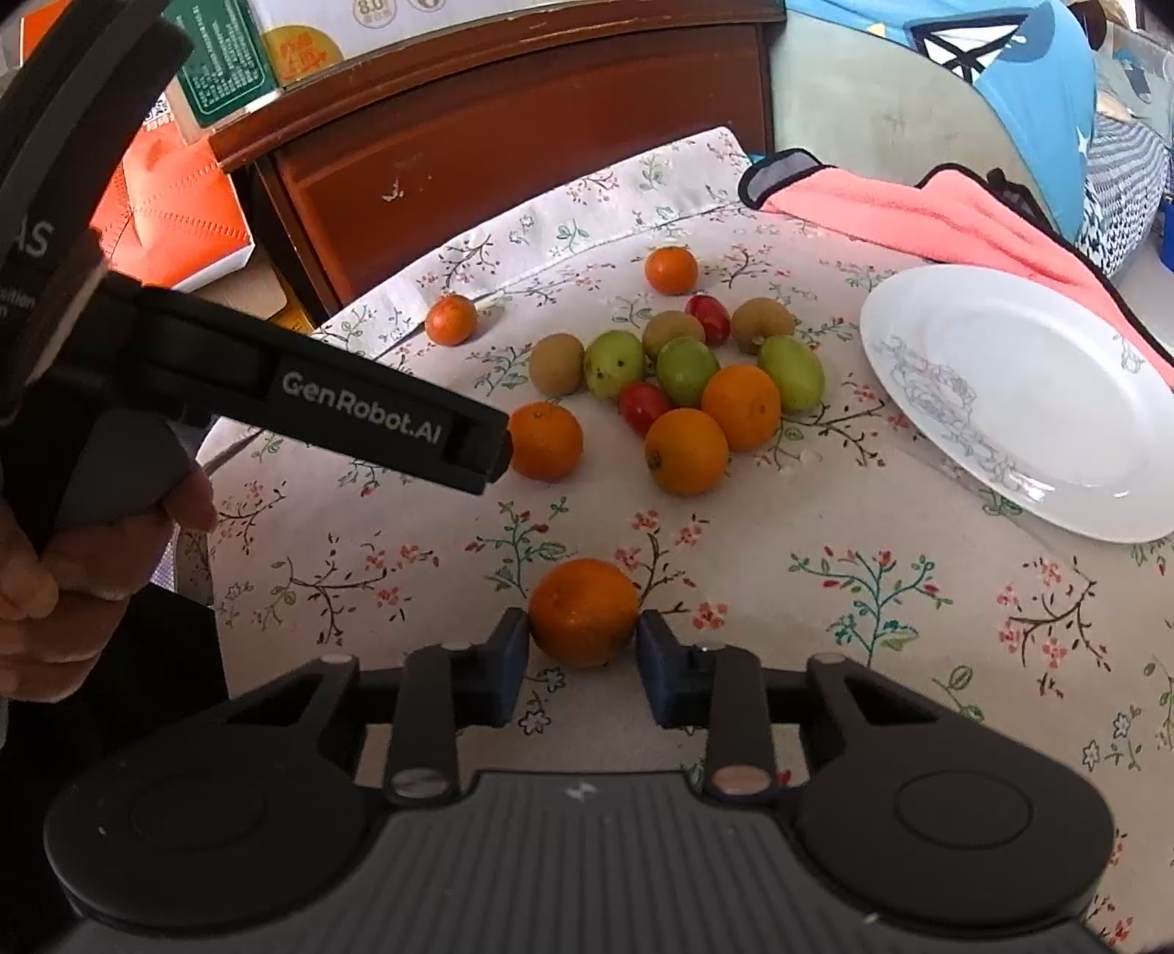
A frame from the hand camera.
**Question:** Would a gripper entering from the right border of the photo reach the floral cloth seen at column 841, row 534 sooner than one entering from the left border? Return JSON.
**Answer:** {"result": "yes"}

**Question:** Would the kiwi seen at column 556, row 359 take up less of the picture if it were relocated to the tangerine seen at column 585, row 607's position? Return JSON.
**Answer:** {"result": "no"}

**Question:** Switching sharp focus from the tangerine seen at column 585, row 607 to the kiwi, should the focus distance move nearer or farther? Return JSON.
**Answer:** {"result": "farther"}

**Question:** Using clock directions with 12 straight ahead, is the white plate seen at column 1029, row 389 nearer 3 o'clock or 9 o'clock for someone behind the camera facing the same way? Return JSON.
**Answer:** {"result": "3 o'clock"}

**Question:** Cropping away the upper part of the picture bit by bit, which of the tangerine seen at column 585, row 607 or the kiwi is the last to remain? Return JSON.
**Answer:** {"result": "the tangerine"}

